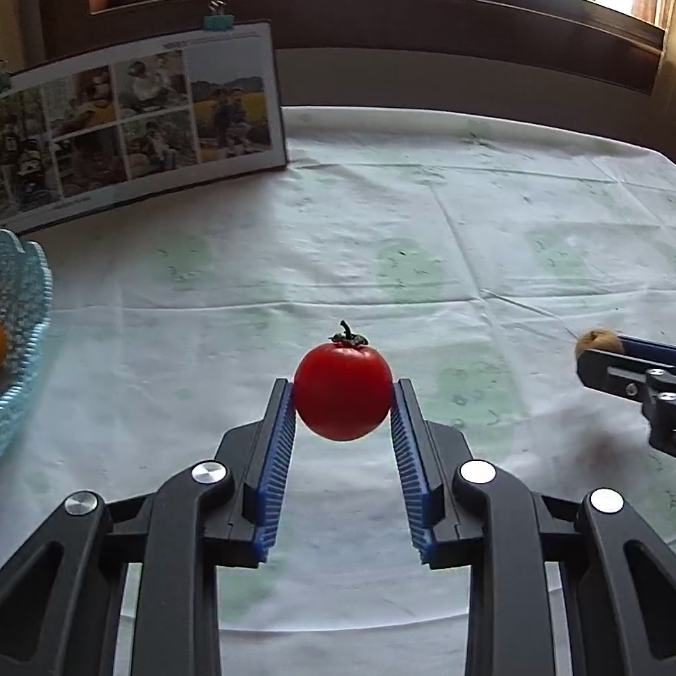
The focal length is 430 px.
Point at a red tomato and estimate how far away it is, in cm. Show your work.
Position in the image: (342, 383)
Edges: (305, 423), (380, 354)
Size in the image = √((380 − 305)² + (423 − 354)²) = 102 px
Physical size ≈ 2.8 cm
Depth = focal length × physical size ÷ size in the image = 430 × 2.8 ÷ 102 = 11.8 cm
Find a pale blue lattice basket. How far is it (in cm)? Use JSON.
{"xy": [1, 273], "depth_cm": 21.0}
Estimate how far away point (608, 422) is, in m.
0.18
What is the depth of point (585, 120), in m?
0.74
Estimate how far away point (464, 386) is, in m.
0.21
